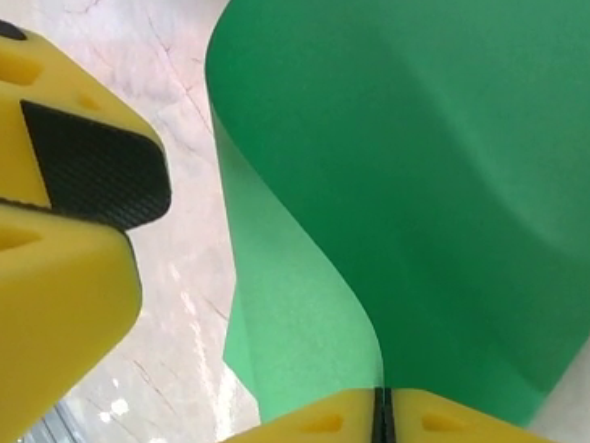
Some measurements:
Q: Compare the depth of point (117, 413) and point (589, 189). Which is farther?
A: Point (117, 413).
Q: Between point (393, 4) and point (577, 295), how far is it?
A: ~2.4 inches.
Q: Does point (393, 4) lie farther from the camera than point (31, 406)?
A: Yes.
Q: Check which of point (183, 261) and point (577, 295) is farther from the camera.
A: Point (183, 261).
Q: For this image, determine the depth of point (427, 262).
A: ~4.8 inches.
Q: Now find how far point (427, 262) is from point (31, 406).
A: ~2.8 inches.
